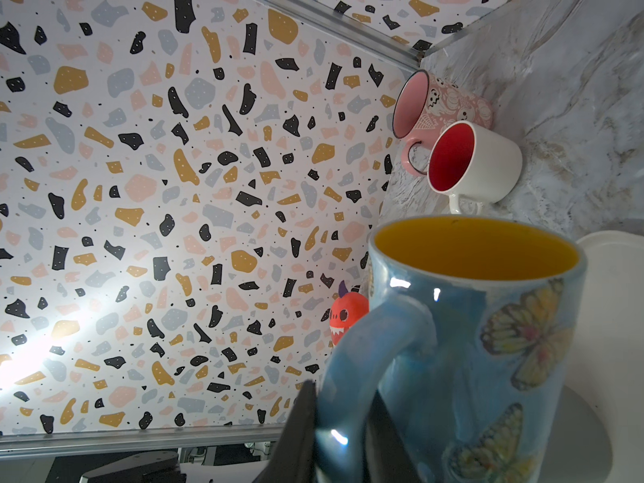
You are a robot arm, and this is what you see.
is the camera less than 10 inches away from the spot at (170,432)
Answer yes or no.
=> no
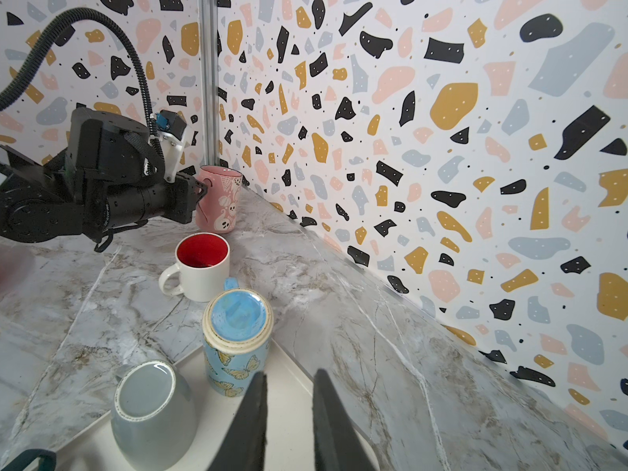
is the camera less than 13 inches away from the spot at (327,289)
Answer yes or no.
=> no
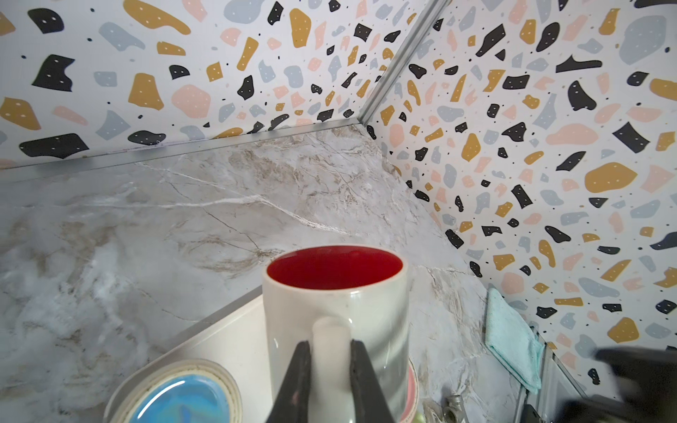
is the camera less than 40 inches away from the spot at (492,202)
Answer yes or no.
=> yes
